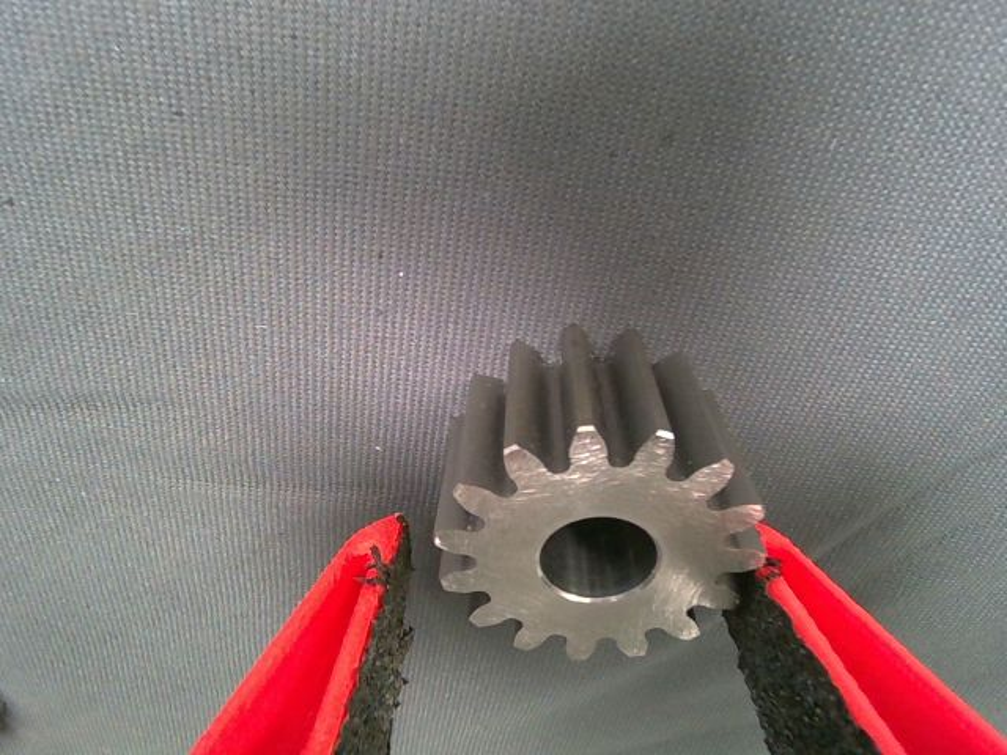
From where the picture was taken, the small silvery toothed metal gear seen at (600, 510) is about 7.1 cm away.
The width across the small silvery toothed metal gear seen at (600, 510) works out to 3.8 cm.
